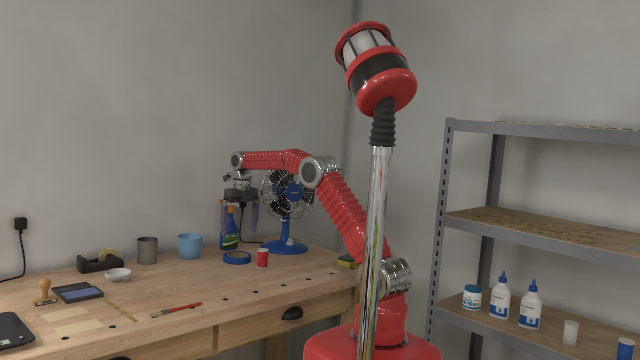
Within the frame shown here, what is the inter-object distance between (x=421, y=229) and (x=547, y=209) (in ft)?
1.977

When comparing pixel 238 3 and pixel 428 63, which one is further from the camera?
pixel 428 63

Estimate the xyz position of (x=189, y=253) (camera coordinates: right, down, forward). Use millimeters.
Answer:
(-511, 288, 2023)

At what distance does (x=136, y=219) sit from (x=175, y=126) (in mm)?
394

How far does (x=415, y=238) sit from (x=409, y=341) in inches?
38.66

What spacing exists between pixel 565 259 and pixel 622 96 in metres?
0.629

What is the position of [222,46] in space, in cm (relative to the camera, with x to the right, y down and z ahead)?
(-40.7, -55.7, 215.5)

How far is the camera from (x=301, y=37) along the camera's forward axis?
2.444m

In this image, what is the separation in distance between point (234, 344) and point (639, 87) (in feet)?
5.316

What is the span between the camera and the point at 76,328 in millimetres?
1368

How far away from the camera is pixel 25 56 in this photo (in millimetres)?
1660

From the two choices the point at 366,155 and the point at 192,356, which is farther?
the point at 366,155

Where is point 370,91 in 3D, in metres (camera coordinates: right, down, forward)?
(0.120, -0.211, 1.229)

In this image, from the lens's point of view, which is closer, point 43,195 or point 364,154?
point 43,195

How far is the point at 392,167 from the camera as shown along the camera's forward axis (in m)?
2.547

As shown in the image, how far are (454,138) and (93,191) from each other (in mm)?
1495

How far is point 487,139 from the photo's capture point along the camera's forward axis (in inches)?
85.77

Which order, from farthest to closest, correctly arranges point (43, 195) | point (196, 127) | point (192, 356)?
point (196, 127), point (43, 195), point (192, 356)

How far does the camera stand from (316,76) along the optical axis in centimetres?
254.5

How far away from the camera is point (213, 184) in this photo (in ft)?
7.281

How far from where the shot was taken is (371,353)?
1.354 meters

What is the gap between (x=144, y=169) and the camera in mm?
1993

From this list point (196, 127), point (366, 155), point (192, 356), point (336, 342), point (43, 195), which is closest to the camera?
point (336, 342)
